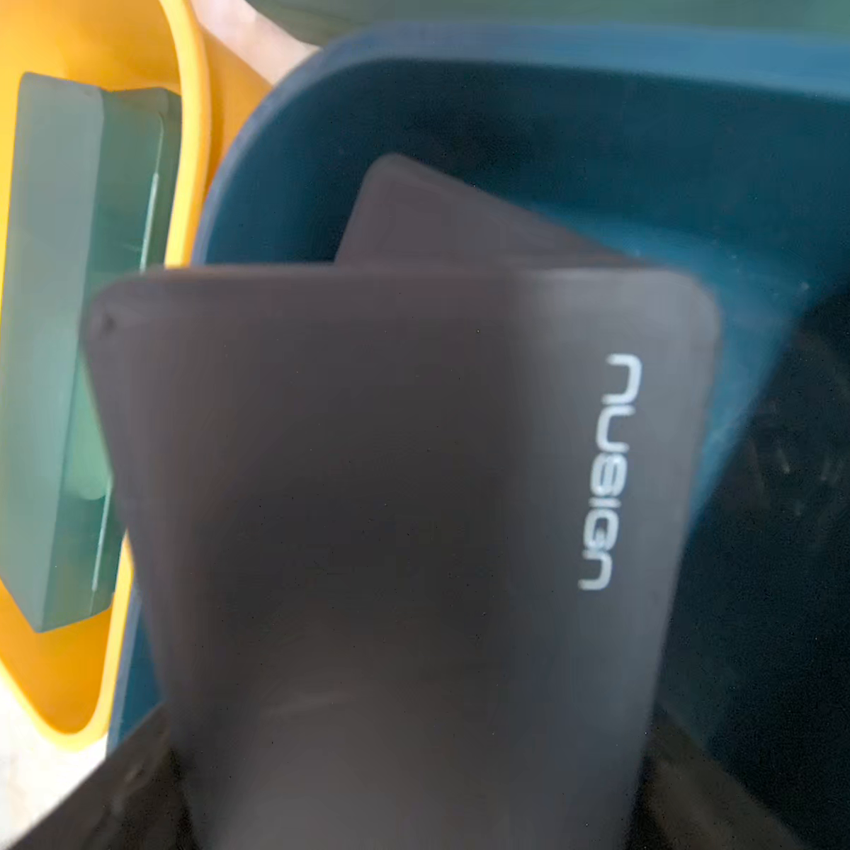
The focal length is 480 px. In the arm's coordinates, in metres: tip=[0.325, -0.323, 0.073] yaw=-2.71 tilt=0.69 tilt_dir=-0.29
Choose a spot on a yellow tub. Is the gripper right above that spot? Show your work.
Yellow tub: pixel (115, 45)
Spot straight below the gripper: (504, 590)
Error right in the picture ≈ -0.143 m
Error up in the picture ≈ 0.182 m
Picture right, in the arm's axes = (cos(yaw), sin(yaw)) = (cos(-2.71), sin(-2.71)) = (-0.908, -0.418)
Picture up, in the arm's axes = (-sin(yaw), cos(yaw)) = (0.418, -0.908)
Move = error right × picture right + error up × picture up = -0.143 × (-0.908, -0.418) + 0.182 × (0.418, -0.908) = (0.206, -0.105) m
New position = tip + move = (0.325, -0.323) + (0.206, -0.105) = (0.531, -0.428) m
Length of the move = √(0.206² + (-0.105)²) = 0.231 m
Lined up (within 0.02 m)? 0.231 ≥ 0.02, so no
